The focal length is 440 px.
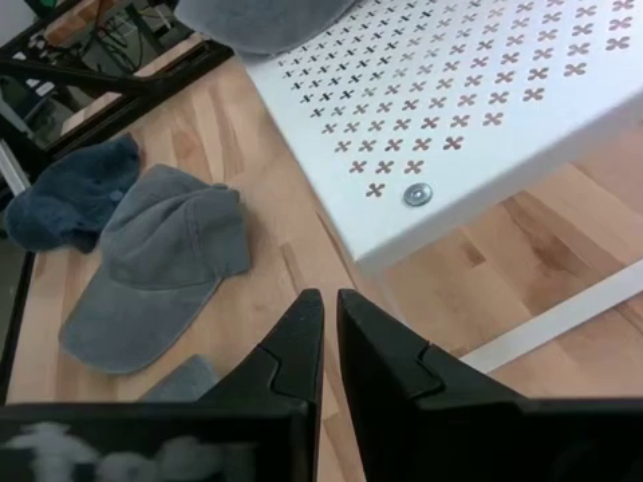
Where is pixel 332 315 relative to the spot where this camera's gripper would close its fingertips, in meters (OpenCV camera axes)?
(0.004, 0.037, 0.214)

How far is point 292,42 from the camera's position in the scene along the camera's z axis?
0.24m

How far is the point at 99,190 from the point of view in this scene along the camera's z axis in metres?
0.56

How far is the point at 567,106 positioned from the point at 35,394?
480mm

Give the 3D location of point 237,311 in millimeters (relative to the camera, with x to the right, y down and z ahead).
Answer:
(-71, 59, 363)

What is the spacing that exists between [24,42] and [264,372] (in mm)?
1991

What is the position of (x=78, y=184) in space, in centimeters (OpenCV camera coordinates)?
(-32.7, -7.7, 56.5)

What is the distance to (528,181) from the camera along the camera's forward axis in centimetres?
14.2

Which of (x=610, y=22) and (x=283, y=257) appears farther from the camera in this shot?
(x=283, y=257)

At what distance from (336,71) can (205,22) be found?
9.7 centimetres

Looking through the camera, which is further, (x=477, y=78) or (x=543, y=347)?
(x=543, y=347)

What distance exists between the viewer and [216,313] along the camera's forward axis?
371mm

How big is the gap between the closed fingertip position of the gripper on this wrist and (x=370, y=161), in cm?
7.3

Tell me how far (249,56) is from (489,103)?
0.16 metres

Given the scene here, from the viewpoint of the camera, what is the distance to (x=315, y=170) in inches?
6.84

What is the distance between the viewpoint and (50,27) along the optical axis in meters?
1.48

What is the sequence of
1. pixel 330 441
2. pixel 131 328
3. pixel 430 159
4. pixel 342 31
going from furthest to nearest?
pixel 131 328, pixel 330 441, pixel 342 31, pixel 430 159

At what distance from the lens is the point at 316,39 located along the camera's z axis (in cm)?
23.9

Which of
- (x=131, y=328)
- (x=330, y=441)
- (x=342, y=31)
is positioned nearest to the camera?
(x=342, y=31)

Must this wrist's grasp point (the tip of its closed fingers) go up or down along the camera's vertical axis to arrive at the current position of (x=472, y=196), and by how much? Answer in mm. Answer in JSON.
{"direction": "up", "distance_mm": 32}

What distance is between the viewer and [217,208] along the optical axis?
380 mm

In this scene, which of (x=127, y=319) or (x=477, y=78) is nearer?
(x=477, y=78)

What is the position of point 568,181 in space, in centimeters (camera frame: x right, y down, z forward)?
(16.9, -4.1, 30.7)

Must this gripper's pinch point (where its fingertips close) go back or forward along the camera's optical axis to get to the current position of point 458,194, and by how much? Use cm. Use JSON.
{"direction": "forward", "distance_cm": 3.0}

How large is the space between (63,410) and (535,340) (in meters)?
0.27

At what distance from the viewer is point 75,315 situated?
395mm

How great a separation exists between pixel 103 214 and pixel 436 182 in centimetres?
48.6
